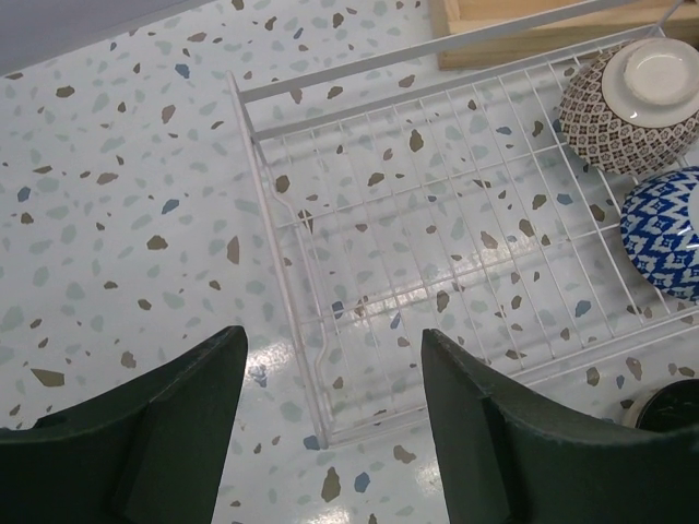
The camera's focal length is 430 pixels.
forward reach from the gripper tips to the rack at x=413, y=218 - 224 mm.
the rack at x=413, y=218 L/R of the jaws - Right.
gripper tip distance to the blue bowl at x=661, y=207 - 312 mm.
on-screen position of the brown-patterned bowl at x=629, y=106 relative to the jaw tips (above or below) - Above.
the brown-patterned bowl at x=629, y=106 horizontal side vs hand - Right.
